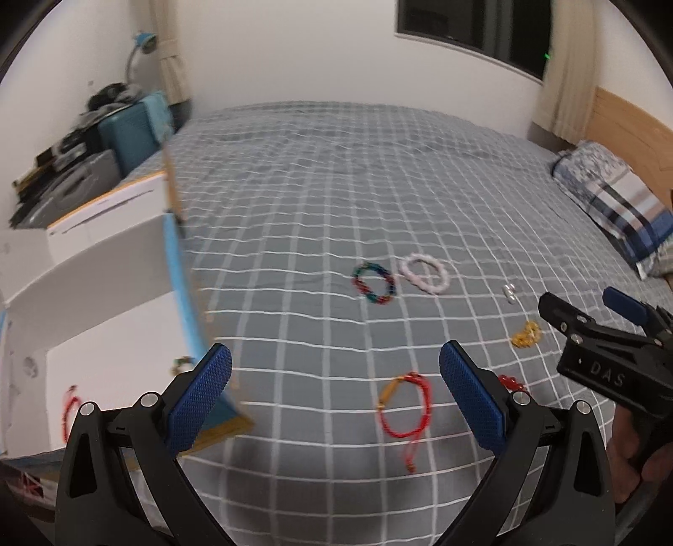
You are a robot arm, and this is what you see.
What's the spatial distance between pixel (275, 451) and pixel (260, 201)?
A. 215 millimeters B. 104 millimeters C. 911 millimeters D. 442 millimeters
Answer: D
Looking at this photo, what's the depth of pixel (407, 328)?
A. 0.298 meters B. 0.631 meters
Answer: A
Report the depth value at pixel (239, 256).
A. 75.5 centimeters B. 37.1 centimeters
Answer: B
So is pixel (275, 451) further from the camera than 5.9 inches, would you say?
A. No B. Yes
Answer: B
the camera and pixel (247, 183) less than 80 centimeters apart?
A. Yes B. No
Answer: A
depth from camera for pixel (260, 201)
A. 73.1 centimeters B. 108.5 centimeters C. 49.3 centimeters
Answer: C
